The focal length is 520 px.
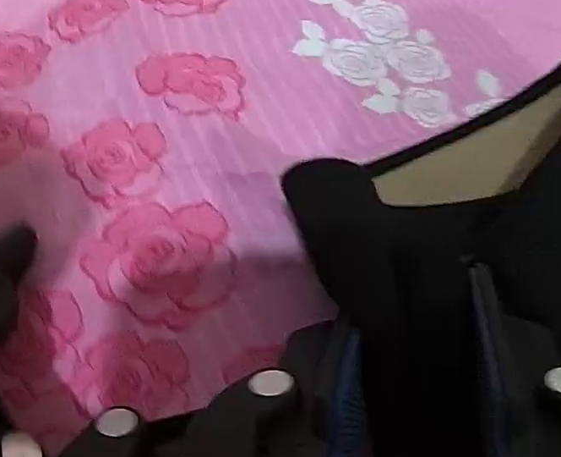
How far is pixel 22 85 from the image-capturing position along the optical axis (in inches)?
6.01

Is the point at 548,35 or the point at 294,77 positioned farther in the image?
the point at 548,35

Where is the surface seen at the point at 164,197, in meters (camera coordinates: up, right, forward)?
(0.008, -0.032, 0.142)

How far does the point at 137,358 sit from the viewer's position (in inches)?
4.68

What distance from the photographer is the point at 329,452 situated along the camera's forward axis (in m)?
0.07

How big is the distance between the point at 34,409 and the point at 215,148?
0.09 meters

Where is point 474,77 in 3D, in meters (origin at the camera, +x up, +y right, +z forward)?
(0.059, 0.075, 0.188)

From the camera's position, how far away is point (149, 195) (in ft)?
0.46

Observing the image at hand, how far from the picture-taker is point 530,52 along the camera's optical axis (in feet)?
0.67

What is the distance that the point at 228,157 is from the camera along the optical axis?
0.496 ft

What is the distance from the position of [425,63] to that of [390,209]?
80 mm

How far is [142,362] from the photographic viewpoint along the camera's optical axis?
4.67 inches

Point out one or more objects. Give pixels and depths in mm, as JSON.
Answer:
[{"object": "pink rose-print bedspread", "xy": [151, 5], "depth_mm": 180}]

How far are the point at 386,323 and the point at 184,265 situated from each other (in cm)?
5.4

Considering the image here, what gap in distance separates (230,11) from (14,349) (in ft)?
0.46

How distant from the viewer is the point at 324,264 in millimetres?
129

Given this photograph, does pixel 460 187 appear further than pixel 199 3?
No

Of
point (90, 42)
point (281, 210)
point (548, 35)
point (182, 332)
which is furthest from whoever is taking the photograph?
point (548, 35)
